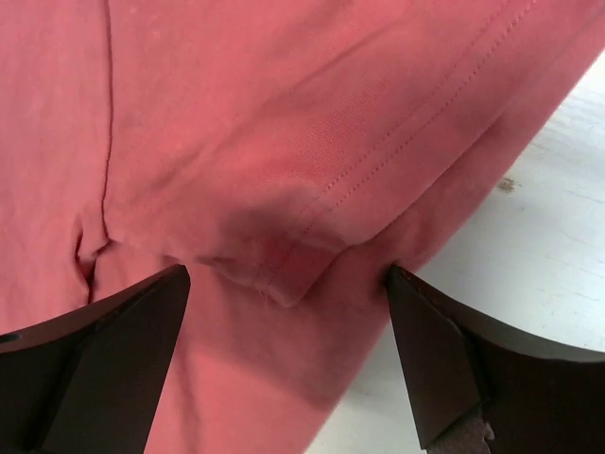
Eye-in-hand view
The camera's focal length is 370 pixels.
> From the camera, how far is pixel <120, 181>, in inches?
about 6.5 inches
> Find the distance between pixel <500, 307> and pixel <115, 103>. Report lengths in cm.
about 18.3 centimetres
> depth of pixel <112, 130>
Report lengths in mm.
about 164 millimetres
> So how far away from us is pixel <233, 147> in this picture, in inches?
about 5.6 inches
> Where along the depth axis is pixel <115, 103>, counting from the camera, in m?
about 0.160 metres
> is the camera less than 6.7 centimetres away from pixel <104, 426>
nope
